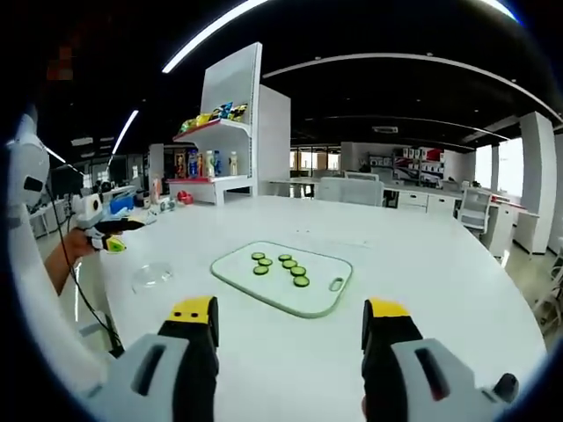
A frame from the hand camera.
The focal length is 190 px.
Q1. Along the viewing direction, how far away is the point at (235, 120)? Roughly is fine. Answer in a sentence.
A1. Measured from the camera, the point at (235, 120) is 1179 millimetres away.

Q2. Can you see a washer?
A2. no

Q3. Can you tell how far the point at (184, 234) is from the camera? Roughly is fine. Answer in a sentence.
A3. In camera coordinates, the point at (184, 234) has a depth of 588 millimetres.

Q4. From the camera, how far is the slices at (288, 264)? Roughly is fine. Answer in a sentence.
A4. By my estimate, the slices at (288, 264) are 401 millimetres from the camera.

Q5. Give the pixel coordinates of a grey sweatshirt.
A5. I don't see the grey sweatshirt anywhere in the frame.

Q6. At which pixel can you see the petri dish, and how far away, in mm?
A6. (152, 277), 313 millimetres

